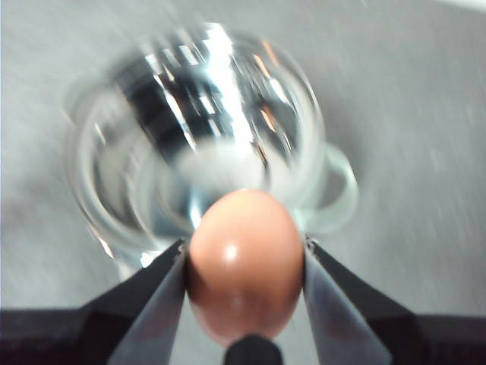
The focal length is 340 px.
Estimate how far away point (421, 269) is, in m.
0.362
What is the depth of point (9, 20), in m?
0.607
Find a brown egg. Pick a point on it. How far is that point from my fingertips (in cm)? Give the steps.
Where the fingertips would meet: pixel (248, 247), depth ≈ 13.4 cm
Brown egg: pixel (245, 260), depth ≈ 10.5 cm
Ahead = object depth − fingertip depth = 10.5 − 13.4 = -2.9 cm
Right of the fingertips ≈ -0.1 cm
Down from the fingertips ≈ -0.2 cm
Straight-line distance = √(ahead² + right² + down²) = √((-2.9)² + (-0.1)² + (-0.2)²) = 2.9 cm
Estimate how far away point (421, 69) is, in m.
0.465
